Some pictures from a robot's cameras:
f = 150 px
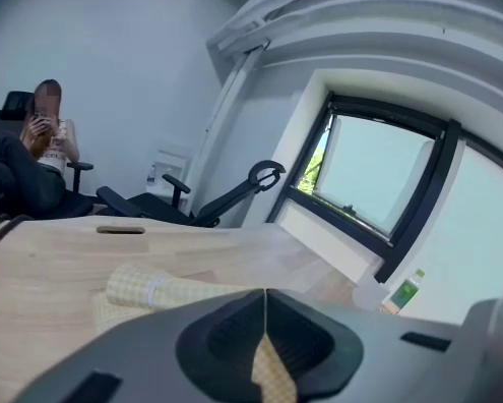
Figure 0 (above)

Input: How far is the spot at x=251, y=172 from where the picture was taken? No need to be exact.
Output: 61 cm
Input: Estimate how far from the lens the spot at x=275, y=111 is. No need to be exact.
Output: 106 cm
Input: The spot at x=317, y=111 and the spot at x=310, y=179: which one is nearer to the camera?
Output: the spot at x=317, y=111
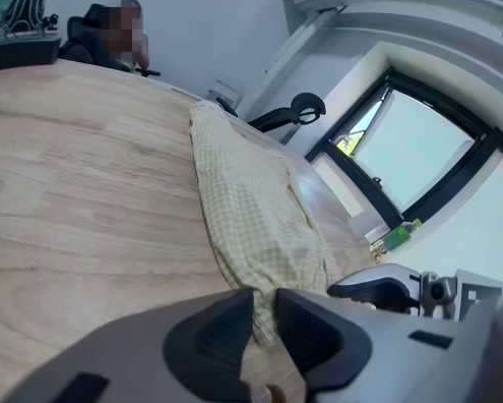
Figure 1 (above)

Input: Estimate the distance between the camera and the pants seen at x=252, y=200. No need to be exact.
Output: 15 cm
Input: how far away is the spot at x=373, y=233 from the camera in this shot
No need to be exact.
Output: 79 cm
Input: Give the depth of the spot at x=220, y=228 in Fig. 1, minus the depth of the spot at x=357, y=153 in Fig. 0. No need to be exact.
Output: -89 cm
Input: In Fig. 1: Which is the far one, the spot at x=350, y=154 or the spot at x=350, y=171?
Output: the spot at x=350, y=154
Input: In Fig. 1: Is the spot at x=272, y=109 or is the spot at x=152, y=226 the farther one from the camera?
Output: the spot at x=272, y=109
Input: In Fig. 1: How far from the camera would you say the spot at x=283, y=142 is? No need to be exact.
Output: 118 cm
